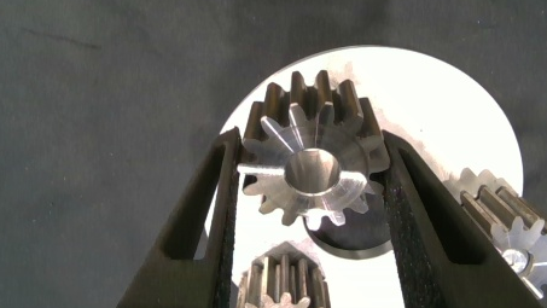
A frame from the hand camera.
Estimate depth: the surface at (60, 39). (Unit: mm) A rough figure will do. Roughly 152 millimeters.
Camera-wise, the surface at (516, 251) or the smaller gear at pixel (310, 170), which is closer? I'd say the smaller gear at pixel (310, 170).
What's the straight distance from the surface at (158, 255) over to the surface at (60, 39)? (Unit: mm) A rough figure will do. I get 116 millimeters.
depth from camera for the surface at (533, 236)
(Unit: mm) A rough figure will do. 140 millimeters, roughly.
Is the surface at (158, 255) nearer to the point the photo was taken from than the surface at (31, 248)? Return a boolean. True
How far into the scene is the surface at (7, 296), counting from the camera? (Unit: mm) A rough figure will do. Depth: 196 millimeters.
